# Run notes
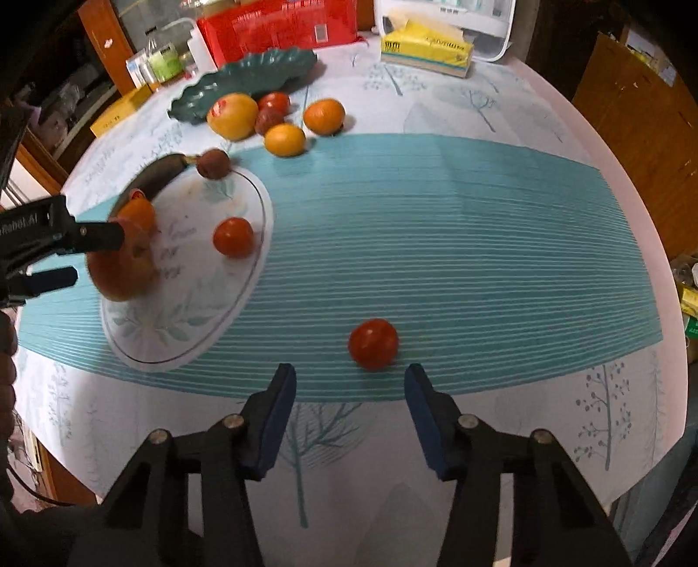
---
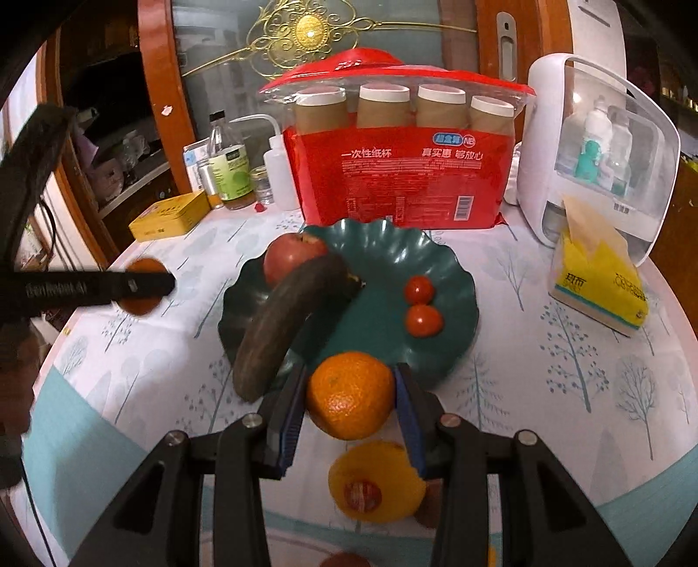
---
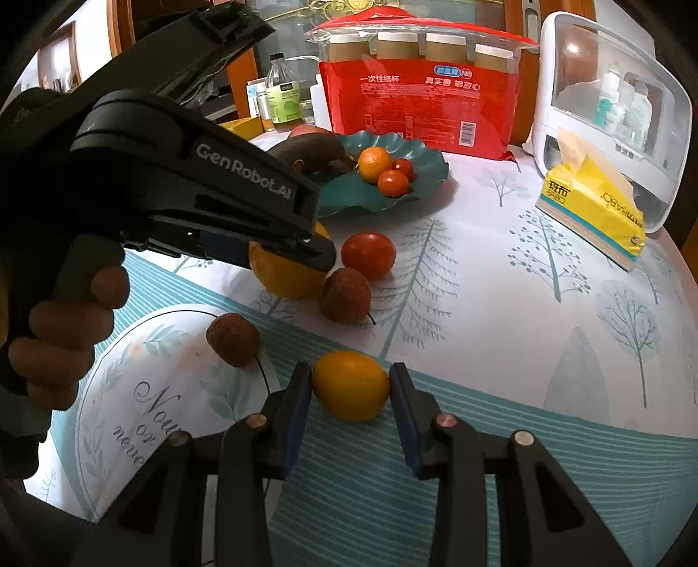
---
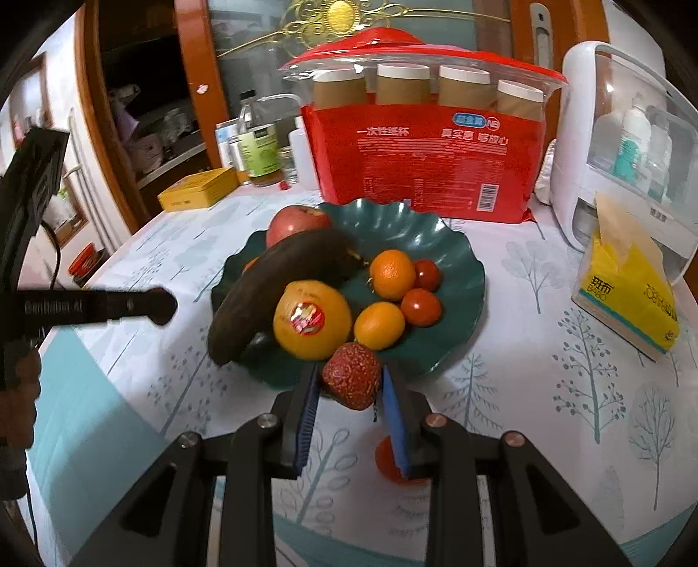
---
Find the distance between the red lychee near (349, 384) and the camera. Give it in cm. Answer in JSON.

{"answer_cm": 11.0}

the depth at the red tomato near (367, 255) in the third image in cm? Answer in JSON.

{"answer_cm": 16.7}

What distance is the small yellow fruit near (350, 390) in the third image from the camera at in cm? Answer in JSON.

{"answer_cm": 10.8}

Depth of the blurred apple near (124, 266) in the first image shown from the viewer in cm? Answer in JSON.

{"answer_cm": 14.1}

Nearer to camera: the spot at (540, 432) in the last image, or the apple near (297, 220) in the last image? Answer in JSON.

{"answer": "spot at (540, 432) in the last image"}

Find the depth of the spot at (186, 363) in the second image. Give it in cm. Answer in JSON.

{"answer_cm": 22.8}

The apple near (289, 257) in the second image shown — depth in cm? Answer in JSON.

{"answer_cm": 23.4}

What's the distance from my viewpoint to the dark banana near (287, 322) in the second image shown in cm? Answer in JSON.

{"answer_cm": 18.2}

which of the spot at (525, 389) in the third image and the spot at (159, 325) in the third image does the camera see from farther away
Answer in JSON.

{"answer": "spot at (159, 325) in the third image"}

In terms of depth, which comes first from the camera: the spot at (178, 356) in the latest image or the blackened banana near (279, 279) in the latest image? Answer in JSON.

{"answer": "blackened banana near (279, 279) in the latest image"}

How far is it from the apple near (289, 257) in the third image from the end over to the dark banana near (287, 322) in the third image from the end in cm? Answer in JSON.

{"answer_cm": 7.6}

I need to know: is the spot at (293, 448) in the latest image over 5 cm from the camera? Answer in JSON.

{"answer": true}

